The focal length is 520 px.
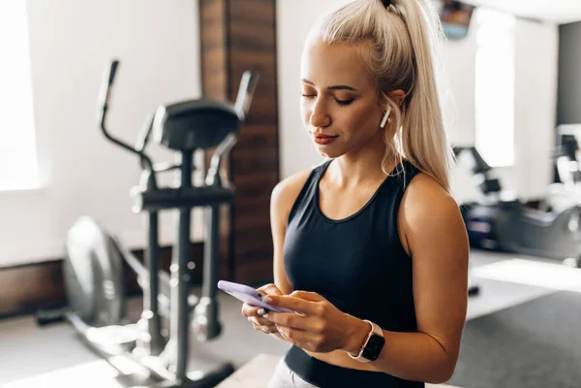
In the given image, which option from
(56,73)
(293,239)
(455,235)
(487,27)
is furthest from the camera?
(487,27)

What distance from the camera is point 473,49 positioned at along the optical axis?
649cm

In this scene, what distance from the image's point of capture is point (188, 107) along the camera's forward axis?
2.23m

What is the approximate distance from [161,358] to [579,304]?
9.51 feet

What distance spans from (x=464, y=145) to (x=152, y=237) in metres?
4.48

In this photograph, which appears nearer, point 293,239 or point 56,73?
point 293,239

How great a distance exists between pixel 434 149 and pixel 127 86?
3.34 meters

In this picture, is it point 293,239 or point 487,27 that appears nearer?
point 293,239

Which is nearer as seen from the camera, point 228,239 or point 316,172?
point 316,172

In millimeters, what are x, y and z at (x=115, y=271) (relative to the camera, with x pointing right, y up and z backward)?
(-924, -407, -2768)

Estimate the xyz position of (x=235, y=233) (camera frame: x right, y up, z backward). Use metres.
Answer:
(-0.44, -0.31, -4.18)

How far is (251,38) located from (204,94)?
58 centimetres

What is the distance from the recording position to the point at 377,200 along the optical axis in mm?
974

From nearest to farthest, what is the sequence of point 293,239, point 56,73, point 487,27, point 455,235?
point 455,235, point 293,239, point 56,73, point 487,27

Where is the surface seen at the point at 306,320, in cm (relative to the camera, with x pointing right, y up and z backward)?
(2, -20, -81)

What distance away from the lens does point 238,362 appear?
277cm

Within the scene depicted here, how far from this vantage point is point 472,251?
564 cm

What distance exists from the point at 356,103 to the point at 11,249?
10.7ft

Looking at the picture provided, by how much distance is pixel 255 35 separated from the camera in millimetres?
4164

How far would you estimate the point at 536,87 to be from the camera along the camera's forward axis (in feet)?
24.2

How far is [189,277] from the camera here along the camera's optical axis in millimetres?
2398

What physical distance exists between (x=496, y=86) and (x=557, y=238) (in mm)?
2708

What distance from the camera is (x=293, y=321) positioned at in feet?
2.68
